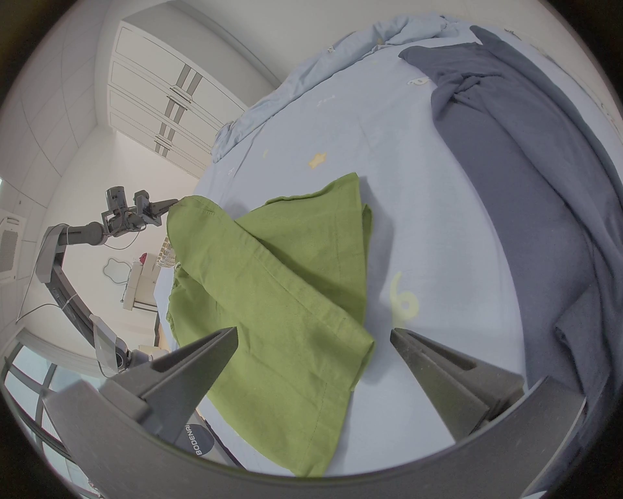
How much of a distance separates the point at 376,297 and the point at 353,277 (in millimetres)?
23

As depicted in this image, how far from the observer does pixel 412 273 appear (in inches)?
4.34

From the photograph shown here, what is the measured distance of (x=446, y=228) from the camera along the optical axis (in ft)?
0.343

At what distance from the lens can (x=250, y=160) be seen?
0.447 metres

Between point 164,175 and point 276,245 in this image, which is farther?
point 164,175

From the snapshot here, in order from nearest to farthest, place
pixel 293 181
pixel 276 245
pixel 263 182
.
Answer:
pixel 276 245, pixel 293 181, pixel 263 182

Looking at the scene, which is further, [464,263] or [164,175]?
[164,175]

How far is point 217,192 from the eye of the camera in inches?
20.89

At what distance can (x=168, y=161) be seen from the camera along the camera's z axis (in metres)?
1.660

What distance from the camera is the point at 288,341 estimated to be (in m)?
0.124

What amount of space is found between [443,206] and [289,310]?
14.7 cm

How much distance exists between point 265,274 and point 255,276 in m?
0.015

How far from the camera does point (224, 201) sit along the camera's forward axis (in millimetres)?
430

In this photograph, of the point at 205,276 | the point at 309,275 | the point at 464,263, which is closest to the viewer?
the point at 464,263

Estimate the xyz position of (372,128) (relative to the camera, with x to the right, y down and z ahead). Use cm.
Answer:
(8.4, -16.6, 19.3)

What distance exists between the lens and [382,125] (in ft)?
0.604

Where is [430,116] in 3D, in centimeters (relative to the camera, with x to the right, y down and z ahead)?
(14.4, -16.1, 14.2)

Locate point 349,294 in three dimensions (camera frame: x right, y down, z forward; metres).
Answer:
(0.029, 0.034, 0.125)

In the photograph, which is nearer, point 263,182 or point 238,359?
point 238,359

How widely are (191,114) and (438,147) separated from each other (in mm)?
1852

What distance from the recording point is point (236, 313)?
0.530 ft

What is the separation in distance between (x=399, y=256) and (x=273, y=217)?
132 millimetres

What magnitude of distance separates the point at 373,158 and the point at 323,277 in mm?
146
